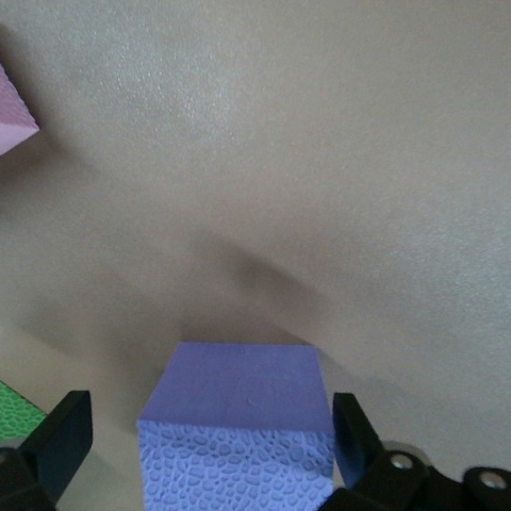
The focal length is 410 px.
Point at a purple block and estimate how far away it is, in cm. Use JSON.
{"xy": [235, 425], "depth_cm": 12.6}
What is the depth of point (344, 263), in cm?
16.9
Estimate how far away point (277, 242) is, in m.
0.170
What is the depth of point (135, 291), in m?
0.181
